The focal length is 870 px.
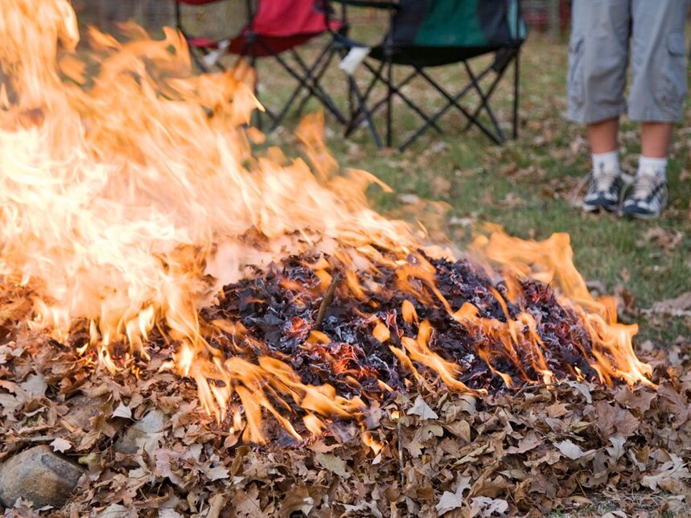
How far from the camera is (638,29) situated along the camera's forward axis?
4705mm

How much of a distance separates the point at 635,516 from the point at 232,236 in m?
1.65

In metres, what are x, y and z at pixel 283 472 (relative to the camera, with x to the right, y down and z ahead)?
(-0.18, 0.62, 2.51)

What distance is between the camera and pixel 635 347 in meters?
3.51

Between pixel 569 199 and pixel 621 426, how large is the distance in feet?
9.71

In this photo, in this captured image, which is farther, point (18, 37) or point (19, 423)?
point (18, 37)

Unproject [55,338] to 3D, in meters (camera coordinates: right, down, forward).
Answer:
(-1.00, 0.27, 2.98)

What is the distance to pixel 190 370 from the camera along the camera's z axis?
2.79 m

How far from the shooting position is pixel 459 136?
714 centimetres

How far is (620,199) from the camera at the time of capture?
17.0 feet

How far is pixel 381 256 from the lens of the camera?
315 cm

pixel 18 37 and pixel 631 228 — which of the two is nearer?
pixel 18 37

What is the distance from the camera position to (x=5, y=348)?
2.95m

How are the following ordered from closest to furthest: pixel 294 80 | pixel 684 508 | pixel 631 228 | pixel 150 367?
pixel 684 508, pixel 150 367, pixel 631 228, pixel 294 80

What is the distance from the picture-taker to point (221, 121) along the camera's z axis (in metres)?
3.35

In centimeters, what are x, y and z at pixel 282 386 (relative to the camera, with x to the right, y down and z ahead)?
(-20, 40, 272)

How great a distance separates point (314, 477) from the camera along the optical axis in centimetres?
250

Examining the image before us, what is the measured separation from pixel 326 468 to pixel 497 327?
765mm

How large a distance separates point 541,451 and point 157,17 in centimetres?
1467

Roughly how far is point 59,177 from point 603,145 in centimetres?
324

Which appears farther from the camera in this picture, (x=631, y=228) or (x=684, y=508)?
(x=631, y=228)

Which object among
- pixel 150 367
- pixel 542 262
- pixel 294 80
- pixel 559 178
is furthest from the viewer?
pixel 294 80

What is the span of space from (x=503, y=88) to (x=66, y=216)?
23.1ft
